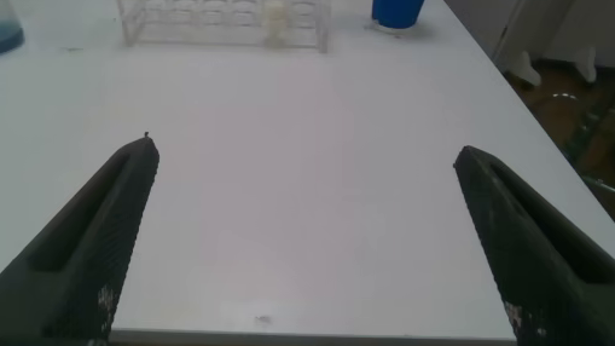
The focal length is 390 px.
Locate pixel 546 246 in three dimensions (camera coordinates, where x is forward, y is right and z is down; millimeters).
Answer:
(88, 51, 16)

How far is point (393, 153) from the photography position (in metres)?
0.349

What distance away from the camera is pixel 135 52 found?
43.6 cm

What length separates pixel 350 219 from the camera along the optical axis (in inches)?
11.48

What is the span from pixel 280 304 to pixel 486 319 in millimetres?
124

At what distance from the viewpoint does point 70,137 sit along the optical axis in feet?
1.073

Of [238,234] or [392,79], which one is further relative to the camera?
[392,79]

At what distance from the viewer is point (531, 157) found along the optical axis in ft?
1.185

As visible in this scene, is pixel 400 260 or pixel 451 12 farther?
pixel 451 12

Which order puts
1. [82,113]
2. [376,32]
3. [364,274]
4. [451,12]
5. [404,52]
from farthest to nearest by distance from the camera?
1. [451,12]
2. [376,32]
3. [404,52]
4. [82,113]
5. [364,274]

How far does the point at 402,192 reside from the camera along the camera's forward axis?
31.6 centimetres

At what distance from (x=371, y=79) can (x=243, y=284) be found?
0.914ft

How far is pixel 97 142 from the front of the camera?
0.325 meters

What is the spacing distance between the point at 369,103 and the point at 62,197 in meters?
0.288

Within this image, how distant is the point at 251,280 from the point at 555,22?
6.532 ft

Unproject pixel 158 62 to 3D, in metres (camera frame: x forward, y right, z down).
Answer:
(0.425, -0.166, -0.123)

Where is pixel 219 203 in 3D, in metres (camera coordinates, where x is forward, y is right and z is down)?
(0.290, -0.066, 0.023)

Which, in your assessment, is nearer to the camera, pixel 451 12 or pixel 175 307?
pixel 175 307

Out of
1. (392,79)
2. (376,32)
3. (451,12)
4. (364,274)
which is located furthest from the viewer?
(451,12)

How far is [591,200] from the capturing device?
331 millimetres

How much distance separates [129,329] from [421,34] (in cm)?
47.6

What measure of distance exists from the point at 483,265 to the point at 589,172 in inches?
54.93

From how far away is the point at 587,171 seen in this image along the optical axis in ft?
4.611
